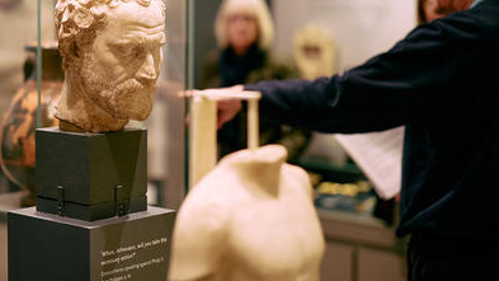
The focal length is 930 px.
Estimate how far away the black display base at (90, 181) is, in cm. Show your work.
Edge pixels: (34, 174), (147, 174)
True size ≈ 31.6 cm
Apparent size = 147 − 34 = 113 px
Distance = focal length × true size ÷ apparent size = 930 × 31.6 ÷ 113 = 260.1 cm
